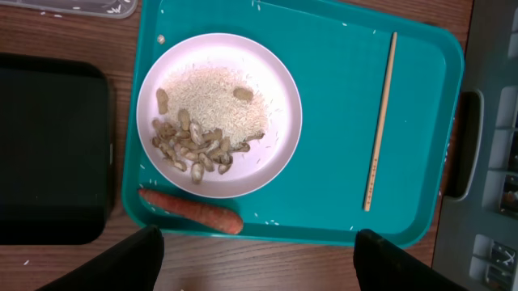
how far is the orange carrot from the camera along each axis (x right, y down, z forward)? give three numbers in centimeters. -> (-5.0, 8.2, 30.2)
